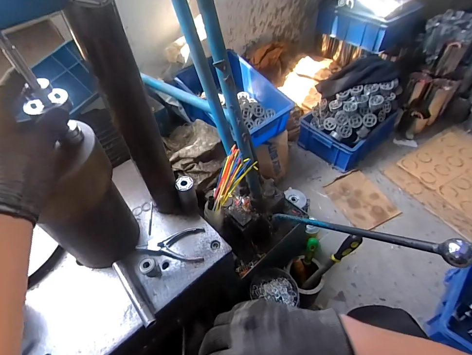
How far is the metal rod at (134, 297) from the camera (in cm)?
49.0
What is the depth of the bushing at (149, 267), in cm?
51.6
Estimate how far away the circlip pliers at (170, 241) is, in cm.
55.6
